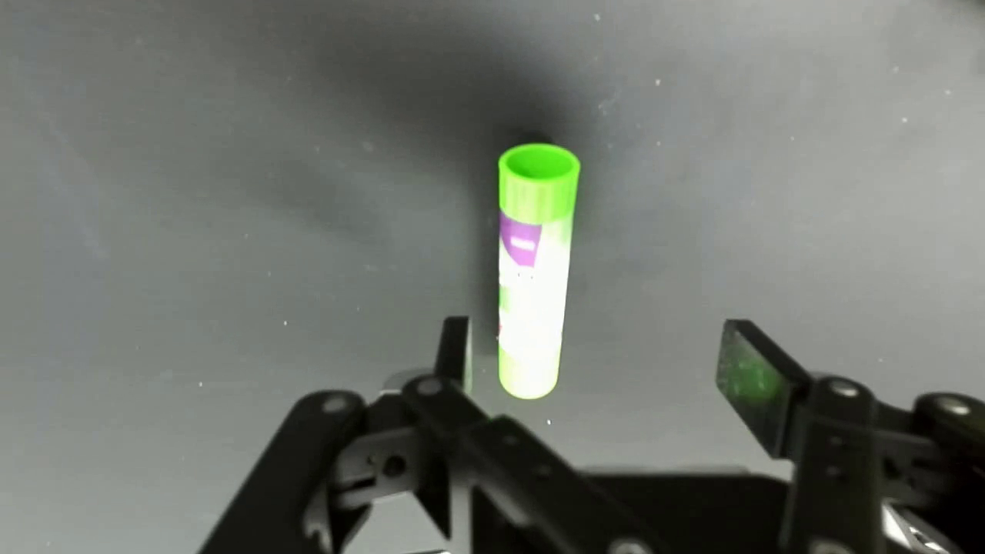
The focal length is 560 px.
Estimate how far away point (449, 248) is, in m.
0.217
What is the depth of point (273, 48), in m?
0.163
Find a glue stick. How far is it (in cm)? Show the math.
Location: (532, 285)
Endpoints: (499, 271), (569, 271)
Apparent size = 569 - 499 = 70 px
Real size: about 2.4 cm
Depth = focal length * real size / apparent size = 560 * 2.4 / 70 = 19.2 cm
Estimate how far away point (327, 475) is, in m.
0.095
